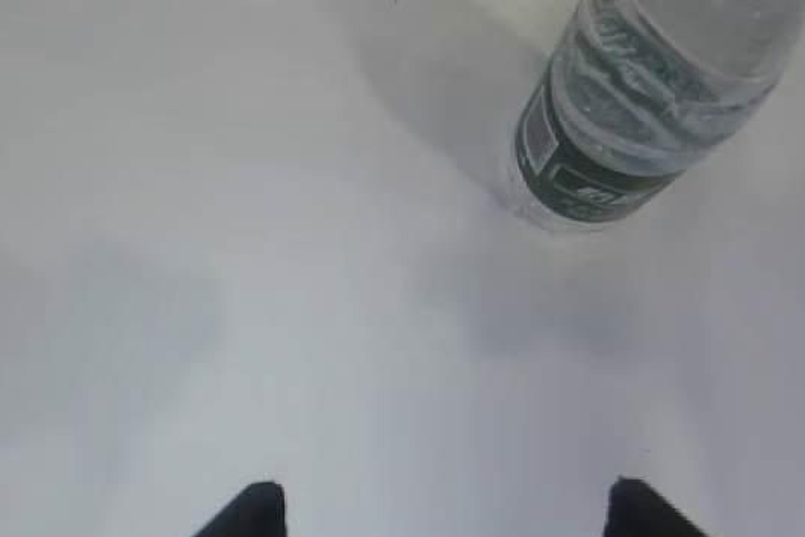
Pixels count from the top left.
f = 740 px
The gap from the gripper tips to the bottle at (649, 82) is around 12.8 centimeters.
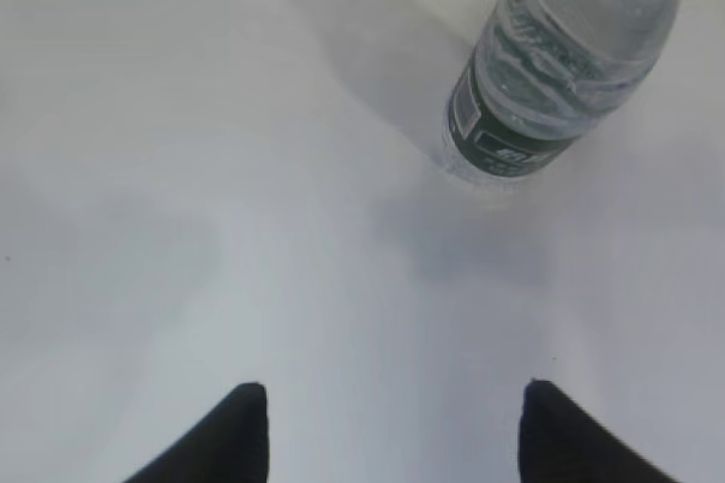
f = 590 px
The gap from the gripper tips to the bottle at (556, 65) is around 12.8 centimeters.
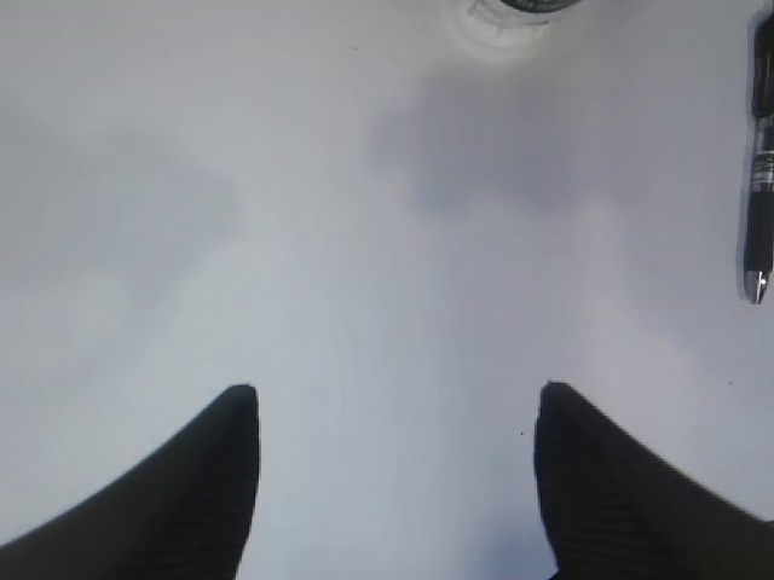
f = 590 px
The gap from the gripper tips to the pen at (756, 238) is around 24.8 centimeters.
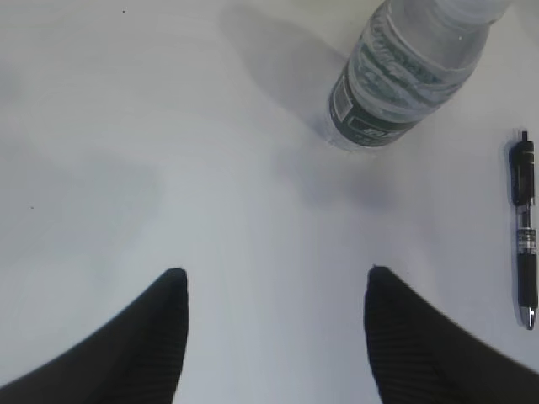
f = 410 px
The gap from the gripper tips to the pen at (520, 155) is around 26.1 centimeters.
